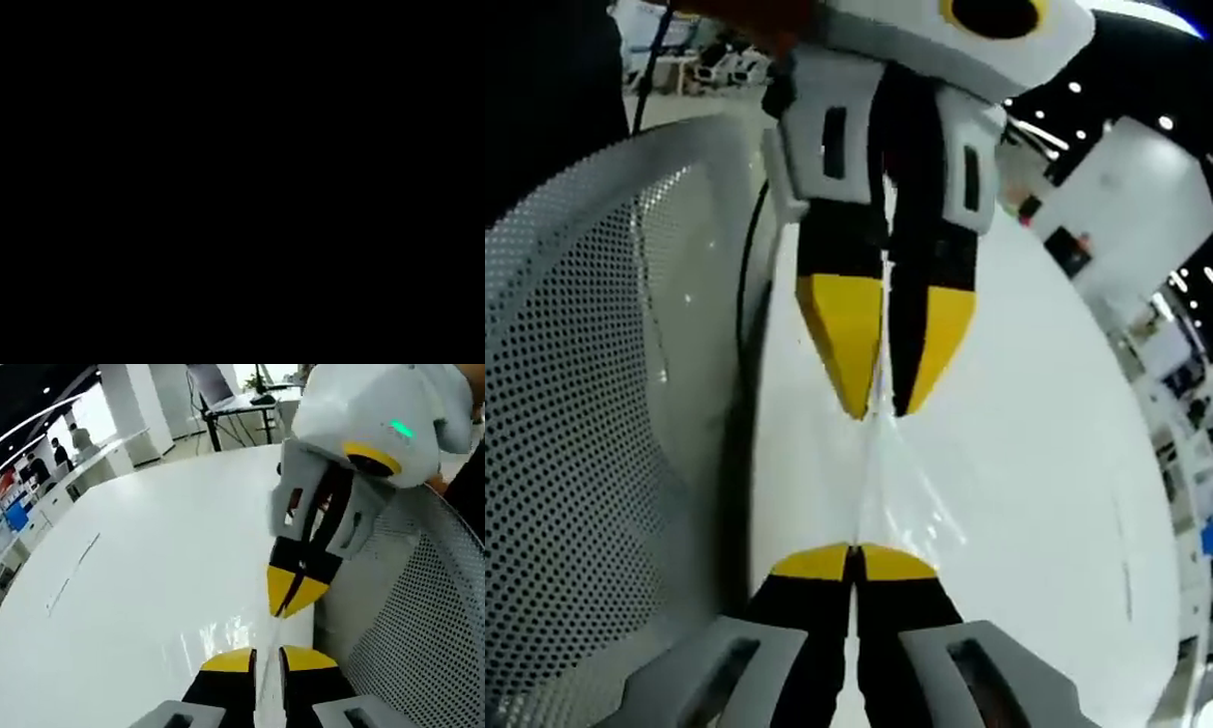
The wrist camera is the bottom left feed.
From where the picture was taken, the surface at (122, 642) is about 31.5 cm away.
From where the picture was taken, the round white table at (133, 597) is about 38.3 cm away.
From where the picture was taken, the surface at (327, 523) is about 14.3 cm away.
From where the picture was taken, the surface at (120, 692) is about 24.6 cm away.
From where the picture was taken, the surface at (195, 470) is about 72.8 cm away.
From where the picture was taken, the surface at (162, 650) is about 27.8 cm away.
